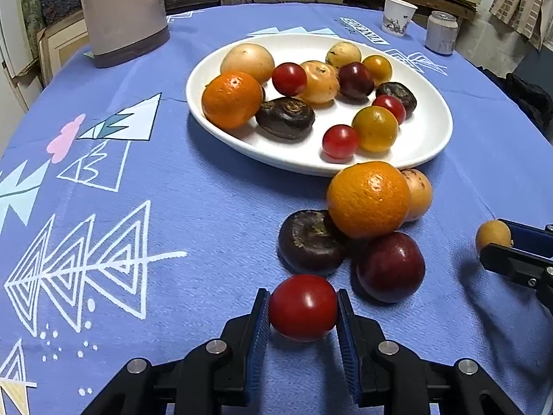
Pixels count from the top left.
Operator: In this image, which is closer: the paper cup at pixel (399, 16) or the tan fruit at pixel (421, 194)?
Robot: I'd say the tan fruit.
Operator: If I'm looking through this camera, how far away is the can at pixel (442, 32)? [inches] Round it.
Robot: That's 15 in.
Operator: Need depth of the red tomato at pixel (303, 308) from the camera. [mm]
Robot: Estimated at 103 mm.
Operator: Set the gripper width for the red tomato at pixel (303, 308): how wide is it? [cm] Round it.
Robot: Something like 3 cm.
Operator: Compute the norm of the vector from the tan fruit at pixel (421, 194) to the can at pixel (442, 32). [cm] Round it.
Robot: Roughly 48 cm in a straight line.
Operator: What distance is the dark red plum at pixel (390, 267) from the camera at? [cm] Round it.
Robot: About 13 cm.
